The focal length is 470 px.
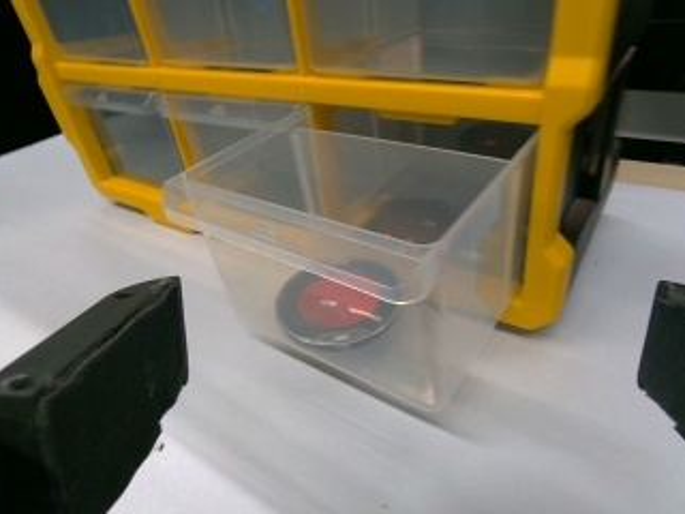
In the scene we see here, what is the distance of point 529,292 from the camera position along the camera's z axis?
0.693ft

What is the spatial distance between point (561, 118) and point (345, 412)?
5.88 inches

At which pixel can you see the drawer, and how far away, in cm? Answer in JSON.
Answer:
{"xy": [362, 258], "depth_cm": 13.6}

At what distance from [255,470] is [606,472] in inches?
5.37

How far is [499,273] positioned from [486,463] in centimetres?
7.5

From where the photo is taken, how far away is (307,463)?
190 millimetres

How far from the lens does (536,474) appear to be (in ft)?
0.562

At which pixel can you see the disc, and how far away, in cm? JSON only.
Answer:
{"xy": [339, 307], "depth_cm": 17.7}

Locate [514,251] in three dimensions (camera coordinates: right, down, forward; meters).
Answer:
(0.073, -0.002, 0.194)

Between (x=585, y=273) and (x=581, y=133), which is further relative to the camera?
(x=585, y=273)

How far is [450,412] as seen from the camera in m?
0.200

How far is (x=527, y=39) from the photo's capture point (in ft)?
0.555

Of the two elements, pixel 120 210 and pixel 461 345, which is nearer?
pixel 461 345

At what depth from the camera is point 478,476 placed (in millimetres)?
174

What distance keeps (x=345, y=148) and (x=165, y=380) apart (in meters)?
0.156

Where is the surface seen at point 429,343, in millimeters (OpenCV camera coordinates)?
(30, 30, 160)

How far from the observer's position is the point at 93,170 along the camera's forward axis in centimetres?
40.7

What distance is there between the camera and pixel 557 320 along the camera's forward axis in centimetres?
23.5

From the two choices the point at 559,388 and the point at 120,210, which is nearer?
the point at 559,388
